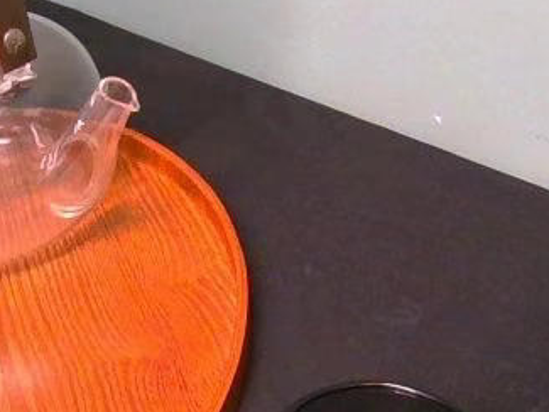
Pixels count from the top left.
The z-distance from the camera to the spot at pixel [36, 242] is 29.6 cm.
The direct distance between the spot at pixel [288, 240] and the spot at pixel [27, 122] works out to 12.4 cm.
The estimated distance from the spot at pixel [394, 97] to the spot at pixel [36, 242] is 22.5 cm.
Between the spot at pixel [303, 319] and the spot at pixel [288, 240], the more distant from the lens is the spot at pixel [288, 240].
